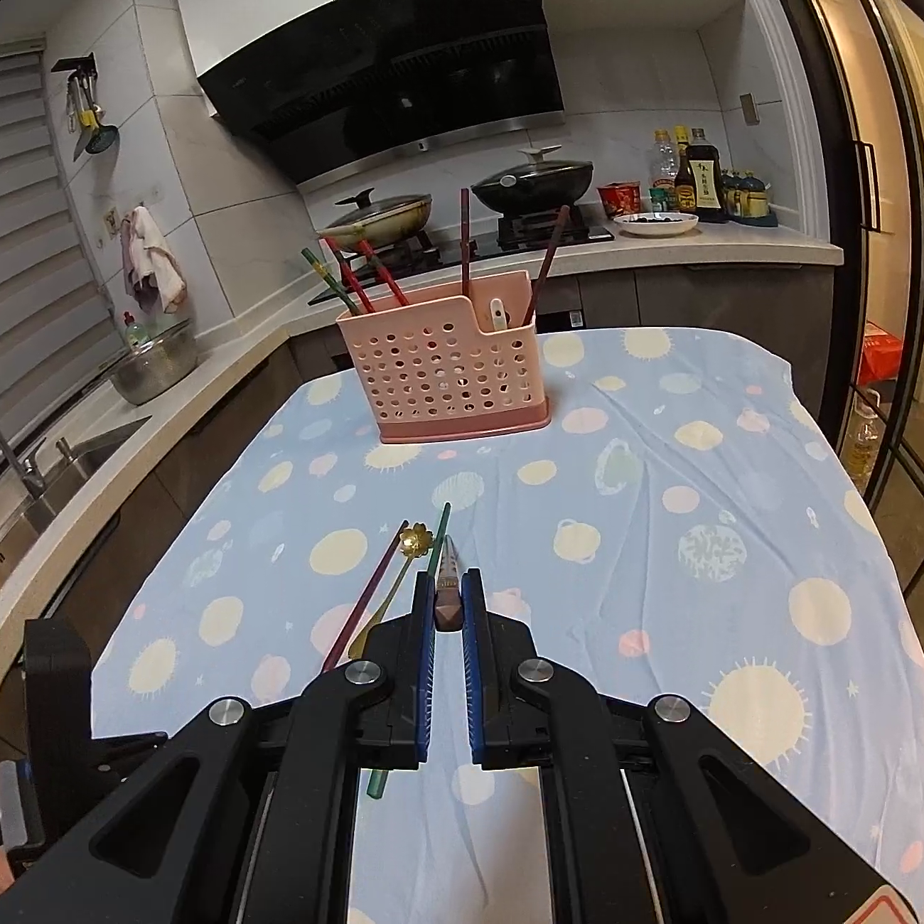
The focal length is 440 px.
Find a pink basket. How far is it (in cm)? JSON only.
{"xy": [437, 370], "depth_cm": 41.1}
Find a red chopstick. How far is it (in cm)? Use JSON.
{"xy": [563, 216], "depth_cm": 34.9}
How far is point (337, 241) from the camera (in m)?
0.999
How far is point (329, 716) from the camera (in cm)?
6.6
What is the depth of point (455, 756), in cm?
20.5
